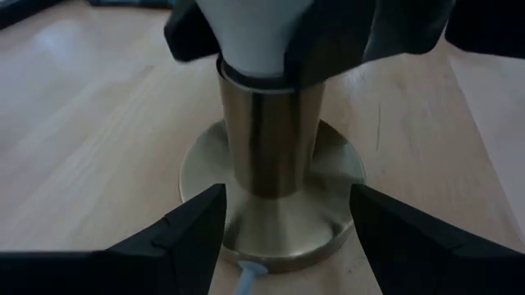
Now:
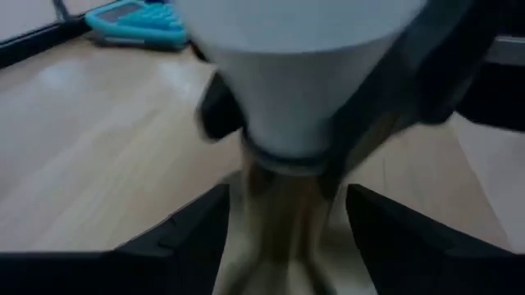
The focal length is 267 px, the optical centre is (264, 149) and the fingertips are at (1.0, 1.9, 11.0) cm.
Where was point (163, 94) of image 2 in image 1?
[159, 51]
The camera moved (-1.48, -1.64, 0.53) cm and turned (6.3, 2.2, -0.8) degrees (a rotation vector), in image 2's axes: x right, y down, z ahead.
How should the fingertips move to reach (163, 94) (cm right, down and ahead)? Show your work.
In image 1: (159, 51)
Lens distortion: small
With the camera's turn undone = (159, 51) rotated by (-6.3, -2.2, 0.8) degrees = (152, 80)
Disparity in y = 80 - 94 = -14 px
Pixels from centre = 80 - 149 = -69 px
Depth = (focal length * move down - pixels from centre * move ahead) / disparity = (267 * (-1.64) - (-69) * 0.53) / (-14) = (-437.88 - (-36.57)) / (-14) = -401.31 / (-14) = 28.7 cm
Right of the camera = (x - centre x) * depth / focal length = (163 - 264) * 28.7 / 267 = -10.9 cm
Down from the camera = (y - centre y) * depth / focal length = (94 - 149) * 28.7 / 267 = -5.9 cm
Offset = (right, down, depth) - fingertips = (-10.9, -5.9, 28.7) - (1.0, 1.9, 11.0) = (-11.9, -7.8, 17.7) cm
Between the fingers? no
